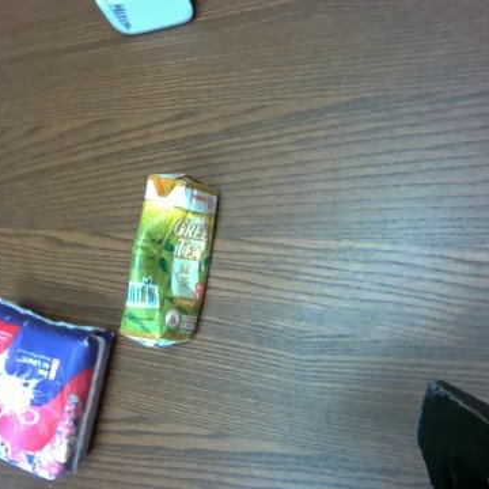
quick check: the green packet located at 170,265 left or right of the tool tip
Hmm, left.
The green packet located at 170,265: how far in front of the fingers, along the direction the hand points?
Approx. 24.4 cm.
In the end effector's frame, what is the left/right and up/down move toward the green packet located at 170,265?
Shift 2.8 cm to the left and 9.4 cm down.
